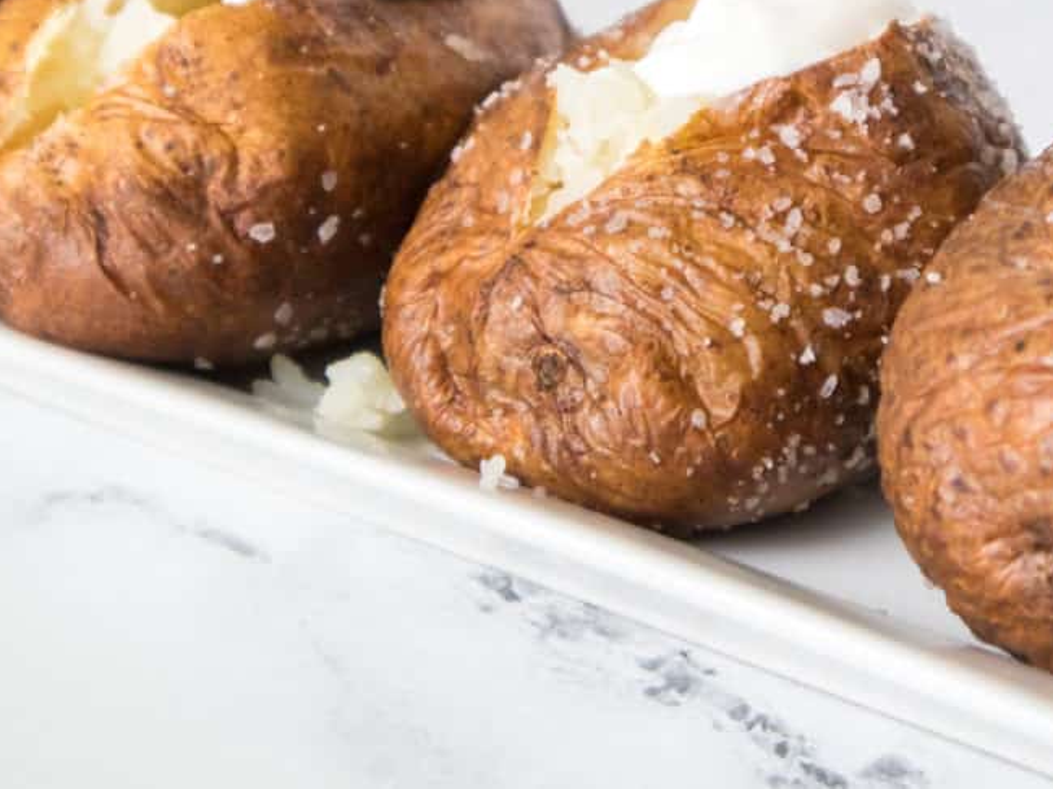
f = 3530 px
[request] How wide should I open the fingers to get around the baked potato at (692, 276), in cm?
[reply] 7 centimetres
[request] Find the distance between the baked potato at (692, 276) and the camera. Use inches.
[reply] 20 inches
